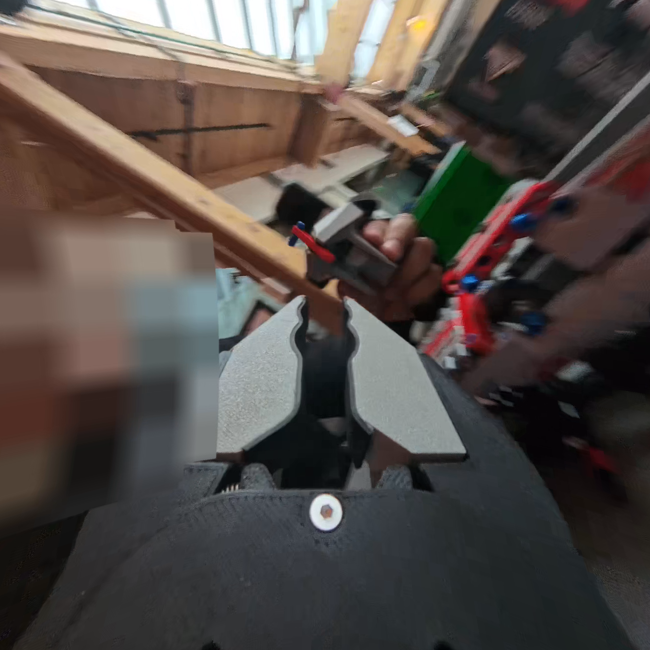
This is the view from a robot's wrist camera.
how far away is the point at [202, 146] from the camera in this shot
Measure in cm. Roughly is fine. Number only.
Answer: 352
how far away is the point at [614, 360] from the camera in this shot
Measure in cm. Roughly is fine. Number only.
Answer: 9
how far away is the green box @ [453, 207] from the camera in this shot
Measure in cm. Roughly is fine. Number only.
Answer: 30
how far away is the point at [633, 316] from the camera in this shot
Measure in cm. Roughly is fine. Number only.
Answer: 8
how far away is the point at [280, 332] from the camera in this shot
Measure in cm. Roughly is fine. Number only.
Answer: 11
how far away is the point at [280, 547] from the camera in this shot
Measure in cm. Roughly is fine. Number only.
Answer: 5
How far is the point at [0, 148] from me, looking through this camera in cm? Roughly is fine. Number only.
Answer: 152
